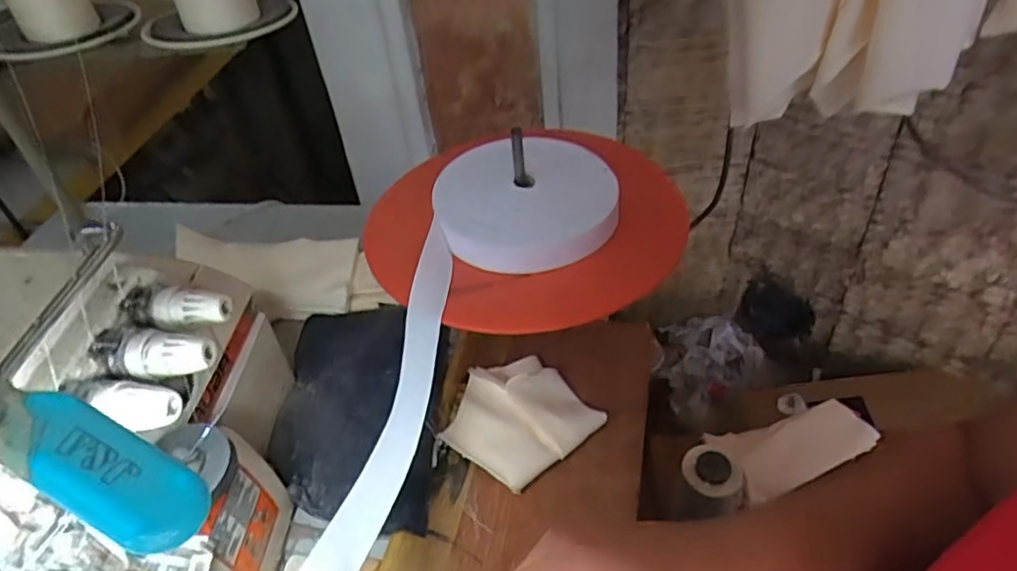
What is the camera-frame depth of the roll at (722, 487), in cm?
61.9
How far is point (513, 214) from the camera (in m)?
0.46
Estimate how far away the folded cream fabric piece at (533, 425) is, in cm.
45.1
